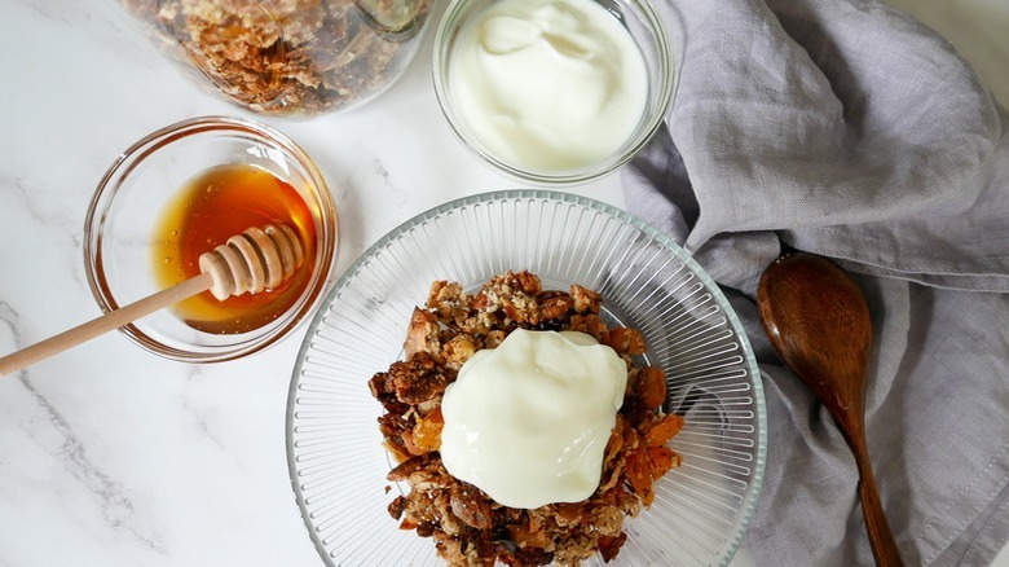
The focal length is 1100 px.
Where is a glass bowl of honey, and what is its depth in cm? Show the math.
Position in the image: (201, 218)
Edges: (102, 308), (309, 158)
Size in pixels = √((309 − 102)² + (308 − 158)²) = 256 px
Actual size ≈ 10.7 cm
Depth = focal length × actual size ÷ size in pixels = 1100 × 10.7 ÷ 256 = 46.0 cm
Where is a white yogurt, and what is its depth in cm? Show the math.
Position in the image: (533, 417)
Edges: (461, 479), (612, 350)
Size in pixels = √((612 − 461)² + (479 − 350)²) = 199 px
Actual size ≈ 7.0 cm
Depth = focal length × actual size ÷ size in pixels = 1100 × 7.0 ÷ 199 = 38.7 cm
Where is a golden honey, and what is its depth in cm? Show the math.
Position in the image: (219, 223)
Edges: (210, 332), (247, 166)
Size in pixels = √((247 − 210)² + (332 − 166)²) = 170 px
Actual size ≈ 7.1 cm
Depth = focal length × actual size ÷ size in pixels = 1100 × 7.1 ÷ 170 = 45.9 cm
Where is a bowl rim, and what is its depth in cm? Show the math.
Position in the image: (167, 139)
Edges: (84, 216), (338, 245)
Size in pixels = √((338 − 84)² + (245 − 216)²) = 256 px
Actual size ≈ 10.4 cm
Depth = focal length × actual size ÷ size in pixels = 1100 × 10.4 ÷ 256 = 44.7 cm
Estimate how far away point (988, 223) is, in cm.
44.6
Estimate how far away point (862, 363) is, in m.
0.424
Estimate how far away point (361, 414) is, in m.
0.441
